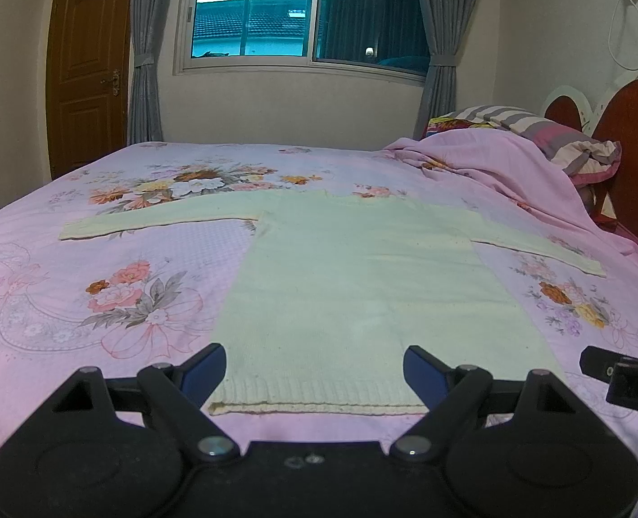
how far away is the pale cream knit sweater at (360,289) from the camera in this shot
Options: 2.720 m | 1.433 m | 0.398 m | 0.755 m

0.398 m

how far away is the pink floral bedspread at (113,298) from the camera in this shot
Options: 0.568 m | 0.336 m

0.336 m

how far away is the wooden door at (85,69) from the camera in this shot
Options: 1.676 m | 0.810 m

1.676 m

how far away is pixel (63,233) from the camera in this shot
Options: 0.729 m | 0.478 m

0.478 m

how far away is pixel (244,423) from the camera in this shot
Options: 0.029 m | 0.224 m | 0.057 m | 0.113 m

0.224 m

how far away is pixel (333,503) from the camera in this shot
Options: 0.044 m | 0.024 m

0.044 m

